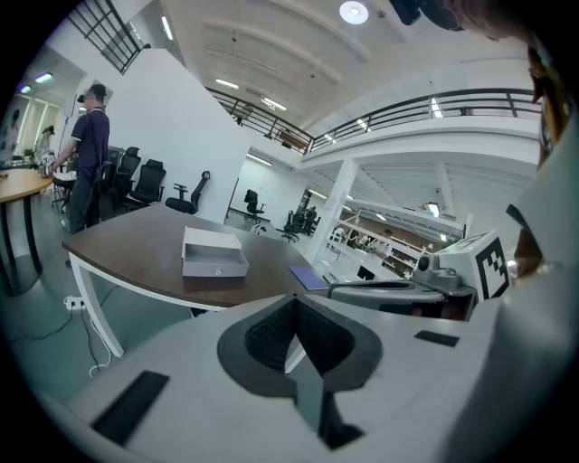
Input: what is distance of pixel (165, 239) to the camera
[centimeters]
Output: In camera coordinates, pixel (165, 239) has a depth of 49 centimetres.
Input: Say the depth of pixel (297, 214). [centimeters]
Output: The camera is separated from pixel (297, 214) by 571 centimetres.
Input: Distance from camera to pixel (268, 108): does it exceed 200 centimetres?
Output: yes
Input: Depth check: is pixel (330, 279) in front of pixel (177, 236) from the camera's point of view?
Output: no
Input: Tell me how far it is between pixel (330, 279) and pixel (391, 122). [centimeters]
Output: Measured point to point, pixel (330, 279) and pixel (391, 122) are 345 centimetres apart.
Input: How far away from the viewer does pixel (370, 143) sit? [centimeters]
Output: The distance between the lens and pixel (370, 143) is 199 centimetres.
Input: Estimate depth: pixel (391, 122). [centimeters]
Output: Measured from the camera, pixel (391, 122) is 196 centimetres away.
